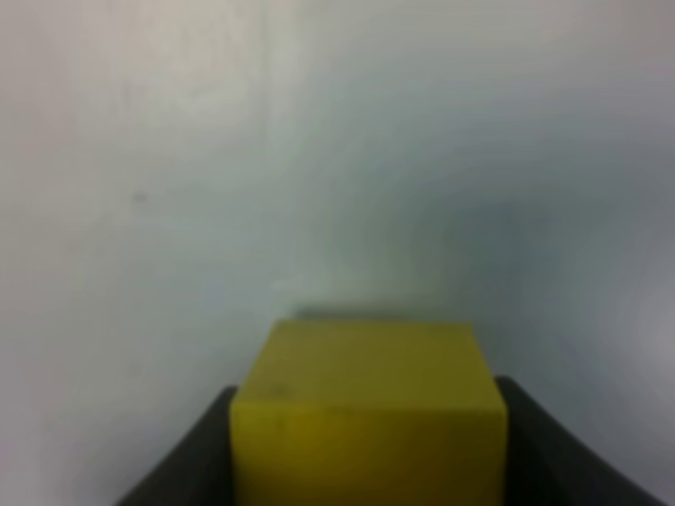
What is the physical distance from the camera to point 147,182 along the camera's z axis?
13.9 centimetres

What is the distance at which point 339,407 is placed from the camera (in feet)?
0.313

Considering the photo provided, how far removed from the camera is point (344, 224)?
144 millimetres

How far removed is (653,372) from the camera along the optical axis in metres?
0.152

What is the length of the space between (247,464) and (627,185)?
10.3 cm

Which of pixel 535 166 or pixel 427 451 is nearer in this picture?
pixel 427 451

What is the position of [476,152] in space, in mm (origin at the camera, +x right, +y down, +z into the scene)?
(30, -22, 142)

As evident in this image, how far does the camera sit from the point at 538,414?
0.355ft

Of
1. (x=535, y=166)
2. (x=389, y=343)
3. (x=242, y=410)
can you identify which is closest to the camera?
(x=242, y=410)

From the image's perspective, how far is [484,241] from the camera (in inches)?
5.76

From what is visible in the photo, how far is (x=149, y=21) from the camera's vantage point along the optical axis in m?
0.133

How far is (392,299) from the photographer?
0.148m

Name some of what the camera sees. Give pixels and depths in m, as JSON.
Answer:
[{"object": "yellow block", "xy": [369, 406], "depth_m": 0.095}]

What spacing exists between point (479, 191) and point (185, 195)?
65 mm

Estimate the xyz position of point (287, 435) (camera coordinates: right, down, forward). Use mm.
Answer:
(-8, 27, 97)

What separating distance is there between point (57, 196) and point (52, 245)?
1.1cm

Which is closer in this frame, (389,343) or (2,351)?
(389,343)

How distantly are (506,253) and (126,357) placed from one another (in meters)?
0.090
